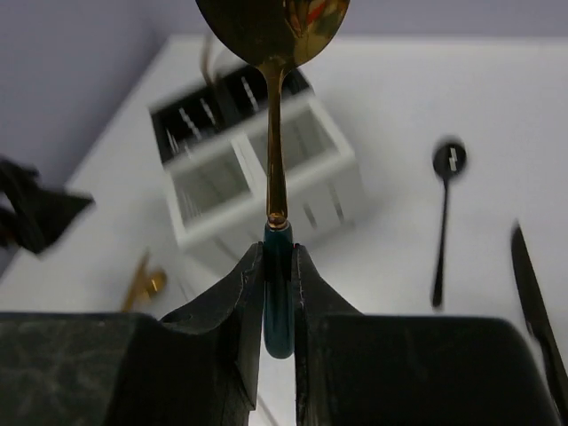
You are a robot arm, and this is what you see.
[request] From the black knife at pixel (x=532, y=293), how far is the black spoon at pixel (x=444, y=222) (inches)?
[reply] roughly 4.3 inches
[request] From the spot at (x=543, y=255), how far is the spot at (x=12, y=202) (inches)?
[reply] roughly 19.8 inches
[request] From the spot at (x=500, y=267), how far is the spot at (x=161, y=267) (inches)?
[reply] roughly 16.4 inches
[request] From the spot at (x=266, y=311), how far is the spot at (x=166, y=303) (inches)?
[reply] roughly 14.1 inches
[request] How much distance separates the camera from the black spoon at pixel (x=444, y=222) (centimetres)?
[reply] 39.7 centimetres, roughly.
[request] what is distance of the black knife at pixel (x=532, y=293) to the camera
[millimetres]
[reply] Approximately 336 millimetres.
